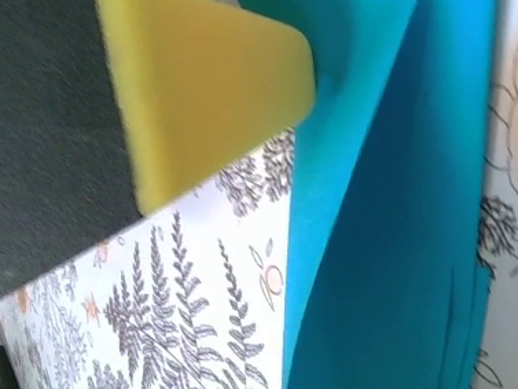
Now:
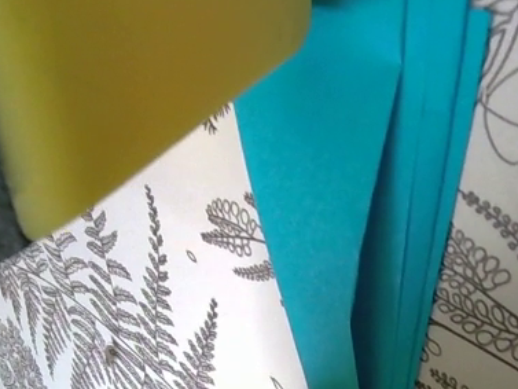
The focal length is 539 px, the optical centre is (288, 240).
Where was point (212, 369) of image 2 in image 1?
out of view
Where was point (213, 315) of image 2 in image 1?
out of view
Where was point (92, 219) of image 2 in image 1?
[240, 325]
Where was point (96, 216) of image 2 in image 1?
[246, 324]
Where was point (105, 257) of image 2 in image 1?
[245, 360]
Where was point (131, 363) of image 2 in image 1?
out of view
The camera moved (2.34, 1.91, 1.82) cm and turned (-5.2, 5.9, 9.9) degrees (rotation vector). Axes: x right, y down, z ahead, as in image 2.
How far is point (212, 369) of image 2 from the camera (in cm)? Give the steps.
Same point in image 1: out of view, so can't triangulate
Depth by eye ≈ 11.4 cm
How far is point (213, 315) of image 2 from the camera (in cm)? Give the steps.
Same point in image 1: out of view, so can't triangulate
Depth by eye ≈ 10.8 cm
